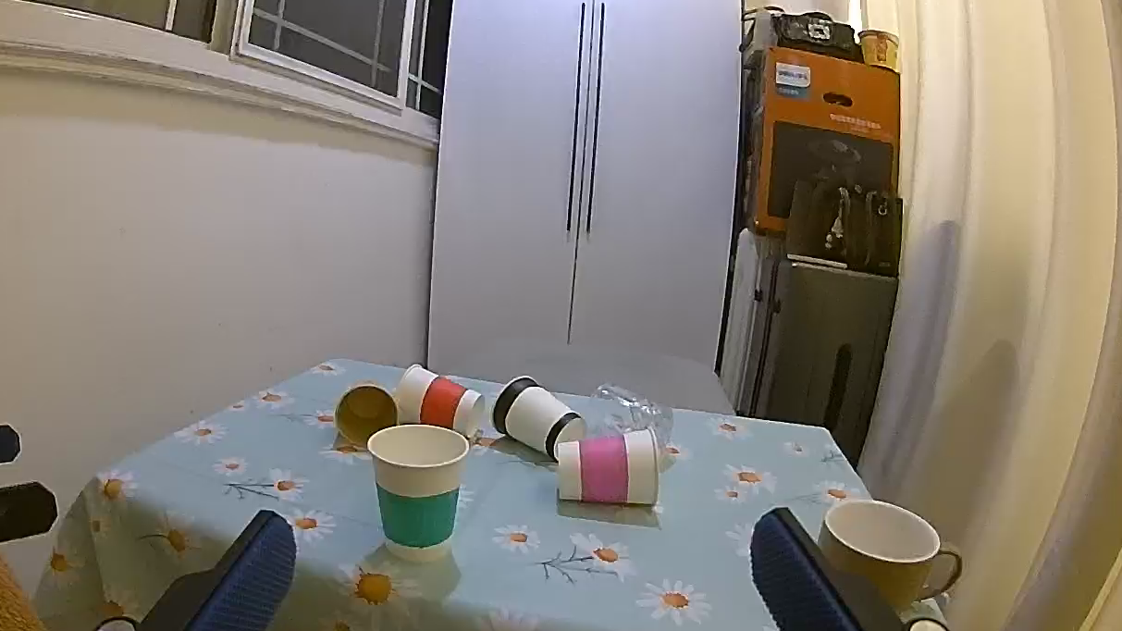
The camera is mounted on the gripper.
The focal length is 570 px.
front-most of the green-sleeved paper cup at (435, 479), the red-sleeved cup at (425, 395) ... The green-sleeved paper cup
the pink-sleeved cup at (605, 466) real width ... 0.06 m
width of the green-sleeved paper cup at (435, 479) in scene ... 0.06 m
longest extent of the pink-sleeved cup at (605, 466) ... 0.09 m
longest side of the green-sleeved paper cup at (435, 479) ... 0.11 m
